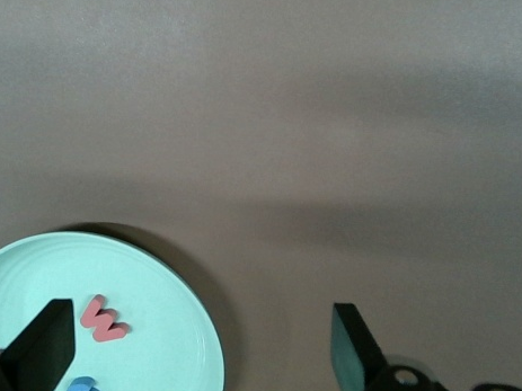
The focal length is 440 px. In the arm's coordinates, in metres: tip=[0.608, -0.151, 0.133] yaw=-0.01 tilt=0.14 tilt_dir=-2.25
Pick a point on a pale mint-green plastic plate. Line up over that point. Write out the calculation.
Pale mint-green plastic plate: pixel (161, 374)
Going straight down, the gripper lands at: (234, 209)
Offset right in the picture ≈ -0.057 m
Offset up in the picture ≈ -0.132 m
Picture right, in the arm's axes = (cos(yaw), sin(yaw)) = (cos(-0.01), sin(-0.01)) = (1.000, -0.010)
Picture up, in the arm's axes = (-sin(yaw), cos(yaw)) = (0.010, 1.000)
Move = offset right * picture right + offset up * picture up = -0.057 * (1.000, -0.010) + (-0.132) * (0.010, 1.000) = (-0.058, -0.131) m
Goal = tip + move = (0.608, -0.151) + (-0.058, -0.131) = (0.550, -0.282) m
Length of the move = sqrt((-0.058)^2 + (-0.131)^2) = 0.143 m
Lined up to begin with (within 0.02 m)? 0.143 >= 0.02, so no
